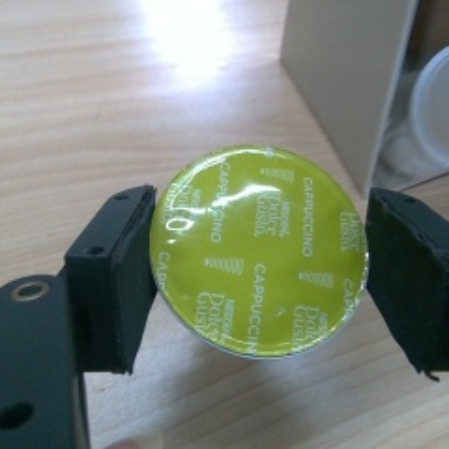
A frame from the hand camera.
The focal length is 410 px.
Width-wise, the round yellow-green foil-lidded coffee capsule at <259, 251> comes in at 5 cm.
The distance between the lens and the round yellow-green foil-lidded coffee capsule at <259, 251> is 9 cm.
